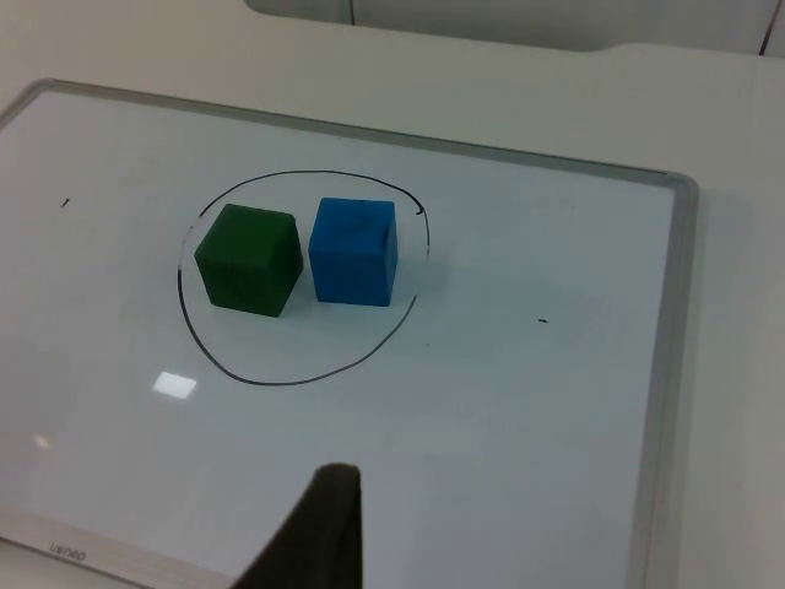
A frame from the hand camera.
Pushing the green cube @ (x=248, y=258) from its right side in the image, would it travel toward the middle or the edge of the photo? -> the edge
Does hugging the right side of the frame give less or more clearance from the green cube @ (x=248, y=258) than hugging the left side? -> more
